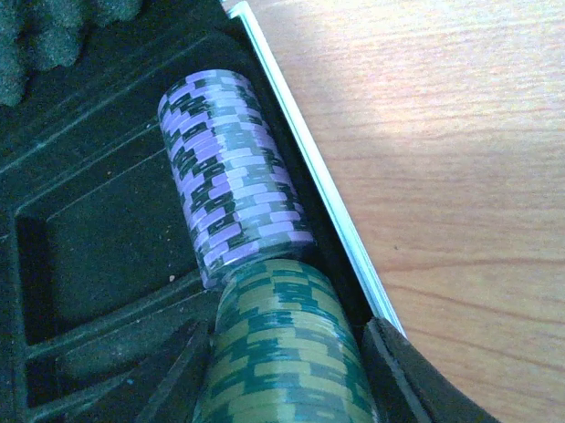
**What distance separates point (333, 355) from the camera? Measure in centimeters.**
Approximately 7.6 cm.

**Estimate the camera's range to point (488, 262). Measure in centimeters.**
Approximately 11.9 cm.

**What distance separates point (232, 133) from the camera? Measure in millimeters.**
Approximately 117 mm.

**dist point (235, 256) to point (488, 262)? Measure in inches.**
Approximately 3.3 in.

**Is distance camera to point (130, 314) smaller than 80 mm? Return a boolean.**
False

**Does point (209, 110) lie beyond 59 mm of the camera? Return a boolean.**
True

